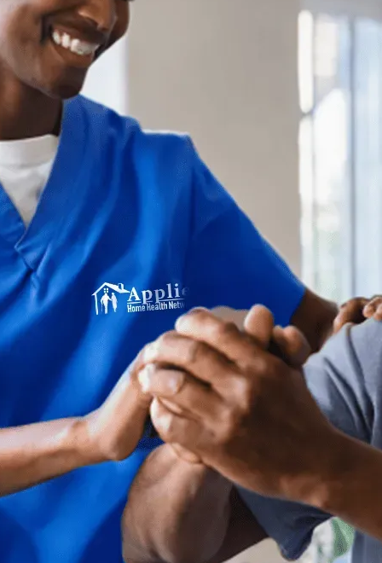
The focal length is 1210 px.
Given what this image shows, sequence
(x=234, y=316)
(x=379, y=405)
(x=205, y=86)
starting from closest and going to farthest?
(x=379, y=405) < (x=234, y=316) < (x=205, y=86)

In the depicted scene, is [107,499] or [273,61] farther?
[273,61]

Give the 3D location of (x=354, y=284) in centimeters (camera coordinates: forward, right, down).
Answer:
(316, 43, 1)

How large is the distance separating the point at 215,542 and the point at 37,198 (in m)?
0.47

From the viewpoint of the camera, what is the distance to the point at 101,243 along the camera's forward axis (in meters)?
1.40

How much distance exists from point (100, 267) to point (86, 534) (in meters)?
0.30

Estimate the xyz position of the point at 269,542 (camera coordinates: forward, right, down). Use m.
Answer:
(2.45, 0.16, 0.53)

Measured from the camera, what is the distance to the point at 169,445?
3.86 feet

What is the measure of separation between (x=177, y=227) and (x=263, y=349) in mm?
483

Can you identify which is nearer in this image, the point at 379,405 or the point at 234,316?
the point at 379,405

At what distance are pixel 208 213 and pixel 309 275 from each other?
4.77 feet

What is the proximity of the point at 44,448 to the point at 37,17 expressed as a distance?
467mm

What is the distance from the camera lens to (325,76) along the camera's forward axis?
308 cm

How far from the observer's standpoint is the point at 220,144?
222 cm

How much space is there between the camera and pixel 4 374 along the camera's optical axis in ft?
4.29

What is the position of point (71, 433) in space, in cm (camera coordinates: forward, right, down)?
(112, -11, 14)

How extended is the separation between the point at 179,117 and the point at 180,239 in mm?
762

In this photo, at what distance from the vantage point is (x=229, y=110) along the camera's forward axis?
224 centimetres

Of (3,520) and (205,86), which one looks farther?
(205,86)

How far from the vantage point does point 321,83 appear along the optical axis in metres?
3.08

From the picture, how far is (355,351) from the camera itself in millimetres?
1253

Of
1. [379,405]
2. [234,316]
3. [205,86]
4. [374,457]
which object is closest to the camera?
[374,457]

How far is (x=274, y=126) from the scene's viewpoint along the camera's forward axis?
2.28 m
